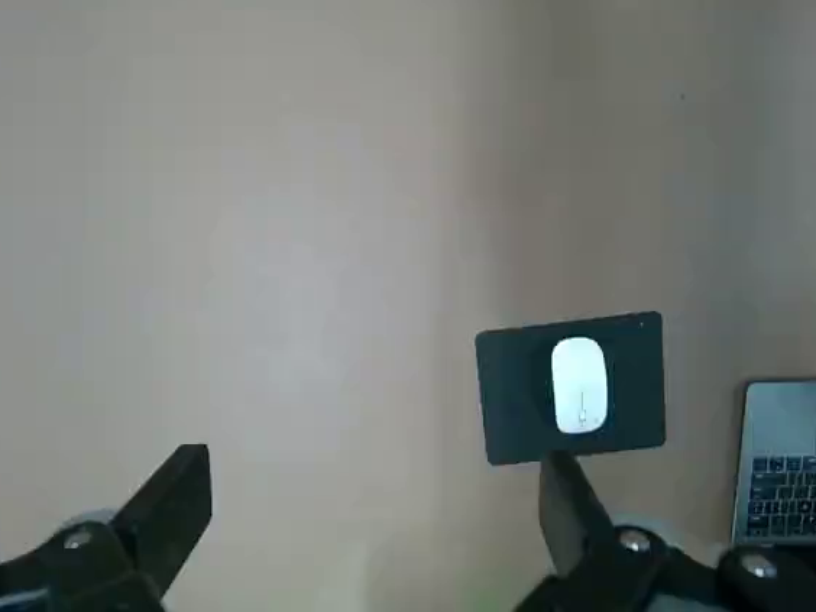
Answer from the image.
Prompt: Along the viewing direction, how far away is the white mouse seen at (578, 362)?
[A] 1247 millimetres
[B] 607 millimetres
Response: B

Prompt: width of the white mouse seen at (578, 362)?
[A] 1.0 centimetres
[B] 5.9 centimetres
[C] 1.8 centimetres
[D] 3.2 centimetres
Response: B

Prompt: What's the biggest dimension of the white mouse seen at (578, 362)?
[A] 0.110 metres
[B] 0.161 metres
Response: A

